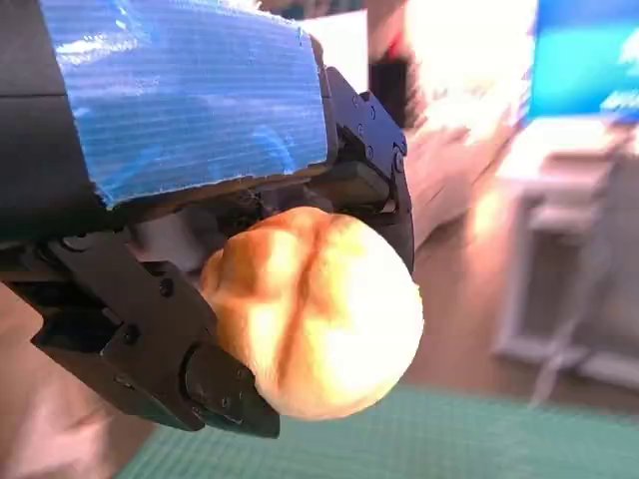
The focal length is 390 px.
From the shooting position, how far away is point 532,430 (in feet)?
1.004

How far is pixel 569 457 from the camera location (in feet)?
0.923

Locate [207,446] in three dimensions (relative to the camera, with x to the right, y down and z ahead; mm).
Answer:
(-84, 155, 294)

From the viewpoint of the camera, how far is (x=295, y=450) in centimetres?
29.1

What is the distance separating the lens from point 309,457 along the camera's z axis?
11.21 inches

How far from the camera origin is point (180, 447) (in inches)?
11.55

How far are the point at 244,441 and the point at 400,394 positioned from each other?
0.140 metres

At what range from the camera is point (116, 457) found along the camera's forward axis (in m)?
0.285

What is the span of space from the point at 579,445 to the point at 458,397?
9.0cm

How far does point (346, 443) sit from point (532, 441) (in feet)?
0.465

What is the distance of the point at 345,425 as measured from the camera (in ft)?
1.028

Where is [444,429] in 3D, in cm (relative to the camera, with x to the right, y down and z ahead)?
(10.0, 14.9, 30.8)

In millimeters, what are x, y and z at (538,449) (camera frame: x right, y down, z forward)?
(164, 155, 288)

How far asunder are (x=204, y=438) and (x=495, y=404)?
243mm

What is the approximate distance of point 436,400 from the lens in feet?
1.111

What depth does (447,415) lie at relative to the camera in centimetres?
32.2
